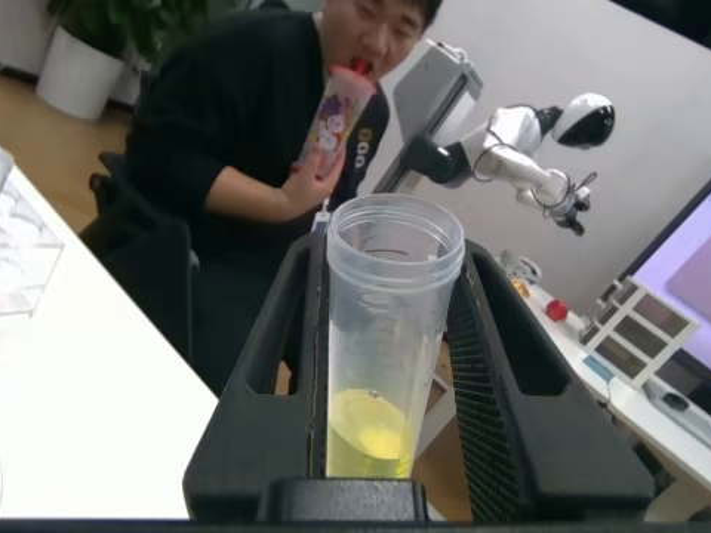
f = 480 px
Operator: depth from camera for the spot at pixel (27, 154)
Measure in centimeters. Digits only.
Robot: 208
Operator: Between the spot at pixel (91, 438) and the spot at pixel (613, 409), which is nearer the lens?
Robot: spot at pixel (91, 438)
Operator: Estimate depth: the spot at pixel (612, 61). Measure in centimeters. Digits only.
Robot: 271
